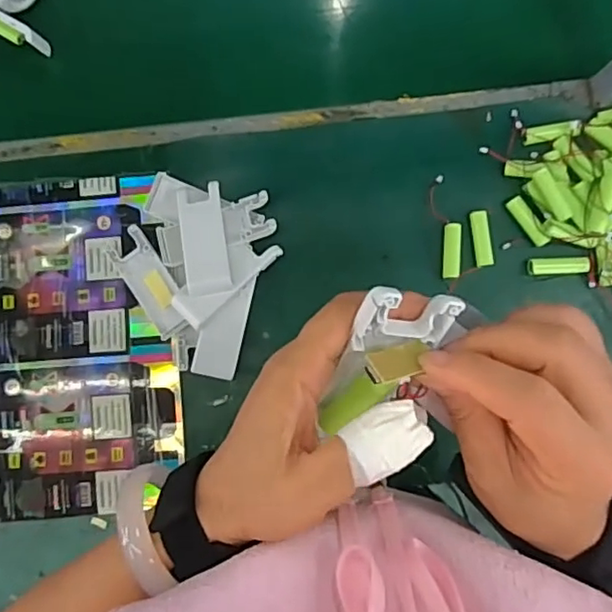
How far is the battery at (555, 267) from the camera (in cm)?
51.9
